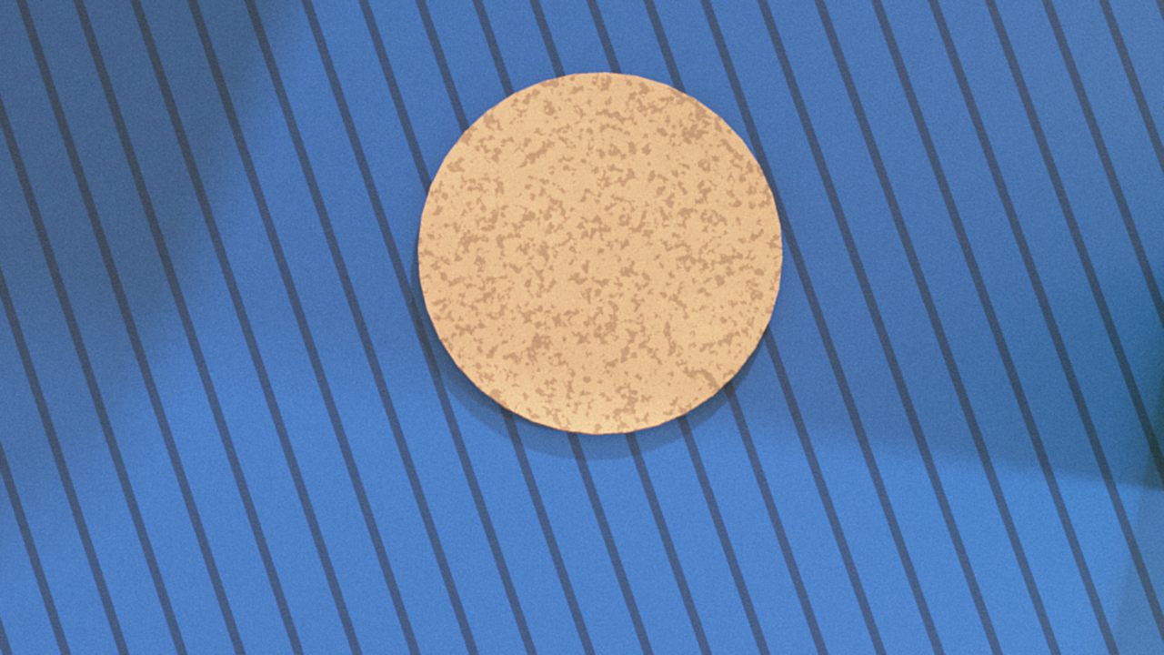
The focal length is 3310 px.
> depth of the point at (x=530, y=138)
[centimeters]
Approx. 79.7 cm.
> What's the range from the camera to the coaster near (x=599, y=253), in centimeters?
Approx. 79.4 cm.
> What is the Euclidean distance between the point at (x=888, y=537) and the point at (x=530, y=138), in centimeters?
Approx. 12.8 cm.
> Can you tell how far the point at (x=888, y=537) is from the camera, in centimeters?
Approx. 79.1 cm.
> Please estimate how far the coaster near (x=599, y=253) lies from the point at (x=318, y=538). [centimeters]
Approx. 9.6 cm.
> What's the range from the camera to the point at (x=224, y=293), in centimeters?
Approx. 79.7 cm.
